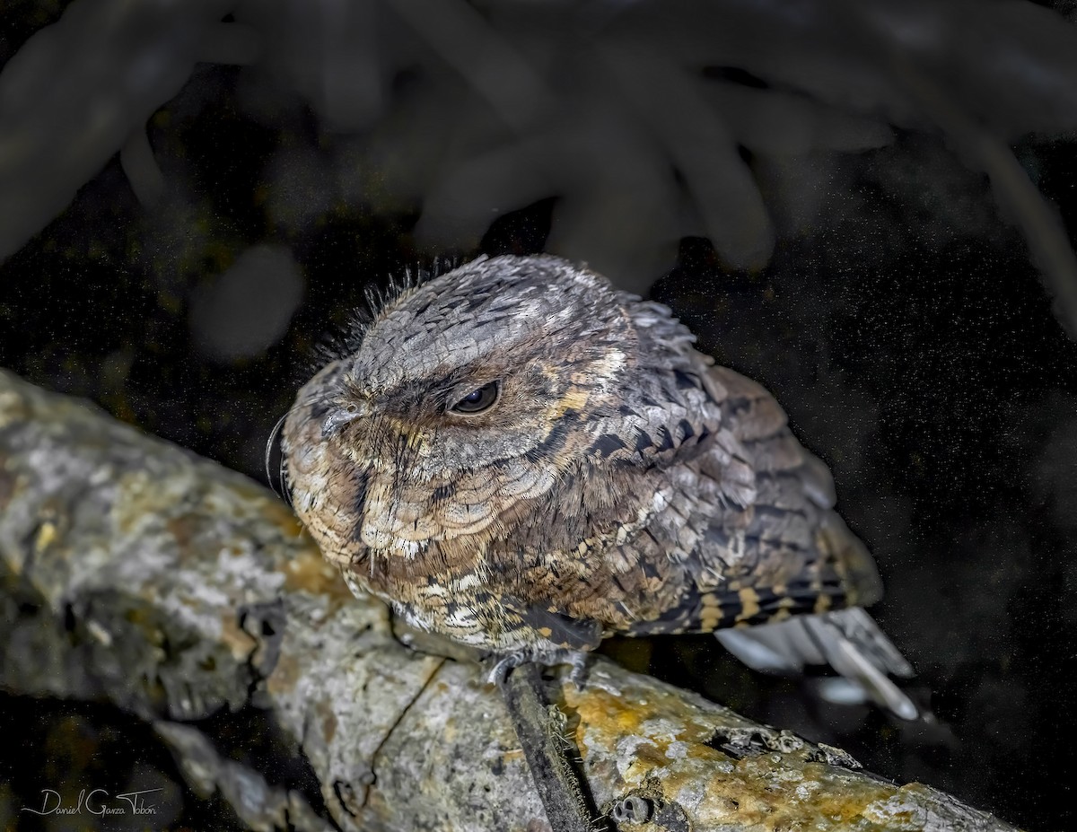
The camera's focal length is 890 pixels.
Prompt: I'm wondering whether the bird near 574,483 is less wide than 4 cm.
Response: No.

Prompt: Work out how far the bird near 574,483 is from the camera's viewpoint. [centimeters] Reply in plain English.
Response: Looking through the camera, the bird near 574,483 is about 22.1 cm away.

